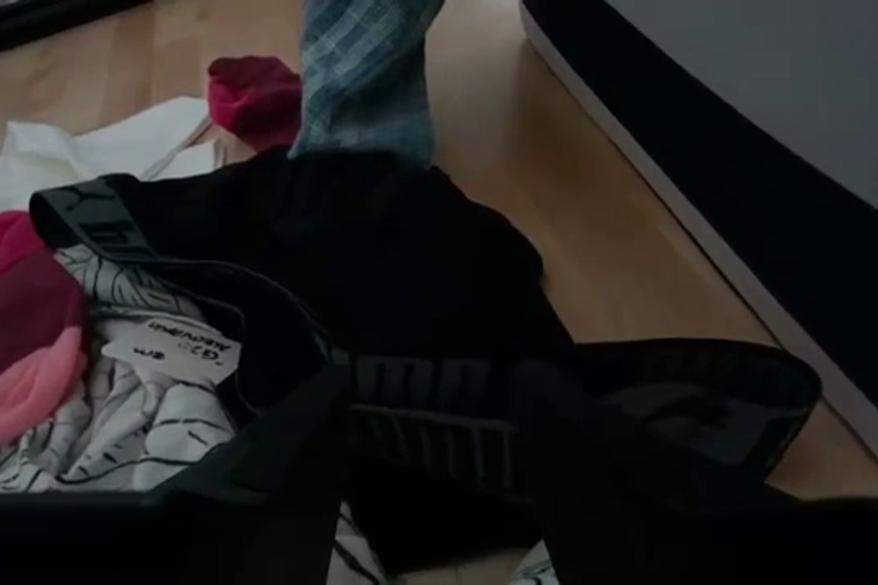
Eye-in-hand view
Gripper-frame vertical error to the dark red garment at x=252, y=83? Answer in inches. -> It's 2.5 inches up in the gripper's frame.
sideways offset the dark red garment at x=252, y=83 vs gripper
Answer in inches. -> It comes to 3.6 inches to the left.
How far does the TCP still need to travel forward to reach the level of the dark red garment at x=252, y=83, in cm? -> Something like 27.1 centimeters.
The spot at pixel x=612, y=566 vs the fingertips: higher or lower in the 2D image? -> The spot at pixel x=612, y=566 is lower in the 2D image.
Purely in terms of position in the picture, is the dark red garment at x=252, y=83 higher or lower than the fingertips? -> In the picture, the dark red garment at x=252, y=83 appears higher than the fingertips.
